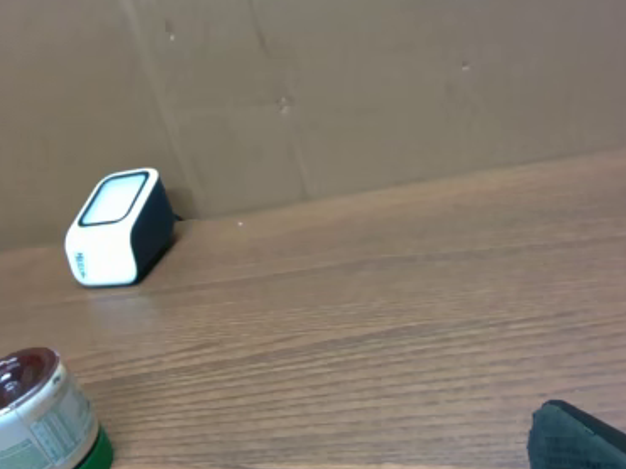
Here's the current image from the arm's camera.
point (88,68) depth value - 24.7in
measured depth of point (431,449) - 12.1in
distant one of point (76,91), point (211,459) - point (76,91)
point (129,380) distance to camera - 16.8in
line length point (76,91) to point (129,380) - 15.4in
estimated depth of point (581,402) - 12.3in
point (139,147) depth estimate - 26.3in
